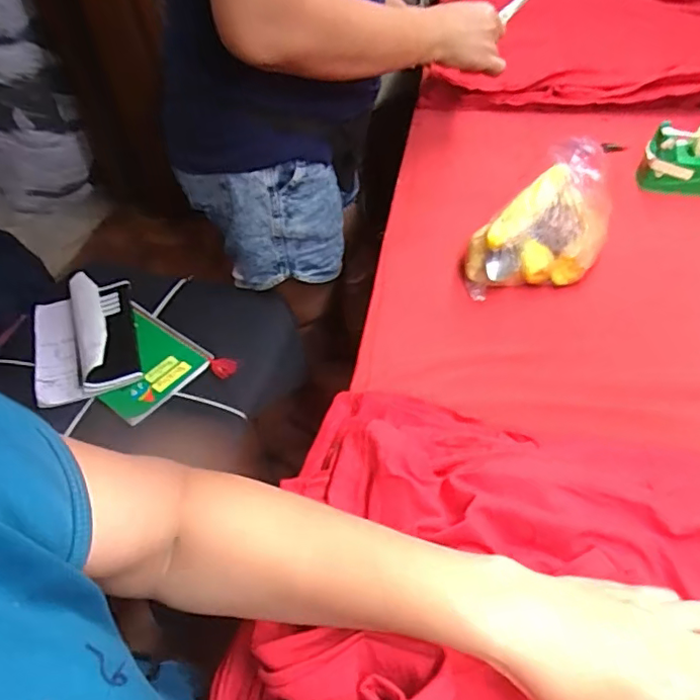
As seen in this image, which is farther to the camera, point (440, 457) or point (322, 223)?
point (322, 223)

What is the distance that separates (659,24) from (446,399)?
41.41 inches

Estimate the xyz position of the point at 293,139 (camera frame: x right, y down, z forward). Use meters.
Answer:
(-0.078, -0.295, 0.794)

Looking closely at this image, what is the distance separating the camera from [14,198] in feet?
7.155

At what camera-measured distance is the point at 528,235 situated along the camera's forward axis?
2.016 ft

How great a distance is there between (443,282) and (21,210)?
212.9 cm

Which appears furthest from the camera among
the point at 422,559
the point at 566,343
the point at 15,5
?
the point at 15,5

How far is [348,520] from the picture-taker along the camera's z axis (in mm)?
326

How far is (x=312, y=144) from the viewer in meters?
0.790

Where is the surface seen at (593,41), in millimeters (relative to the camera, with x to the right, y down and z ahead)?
(489, -619, 1142)

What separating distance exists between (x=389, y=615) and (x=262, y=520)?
0.084 m

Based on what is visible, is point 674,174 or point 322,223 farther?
point 322,223

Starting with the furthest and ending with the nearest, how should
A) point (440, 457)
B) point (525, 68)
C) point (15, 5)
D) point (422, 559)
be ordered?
point (15, 5)
point (525, 68)
point (440, 457)
point (422, 559)

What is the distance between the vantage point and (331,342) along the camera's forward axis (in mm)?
1534

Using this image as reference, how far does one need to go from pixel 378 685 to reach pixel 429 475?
0.540 ft

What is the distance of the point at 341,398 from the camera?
1.745 ft

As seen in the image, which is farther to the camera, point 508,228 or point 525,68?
point 525,68

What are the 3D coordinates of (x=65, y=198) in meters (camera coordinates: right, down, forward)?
(-1.093, -0.581, 2.183)

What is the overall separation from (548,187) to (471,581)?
47.2 centimetres

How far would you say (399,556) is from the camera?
30.0 centimetres

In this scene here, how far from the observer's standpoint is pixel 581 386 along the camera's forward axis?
0.548 meters

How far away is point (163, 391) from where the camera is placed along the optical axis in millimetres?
801
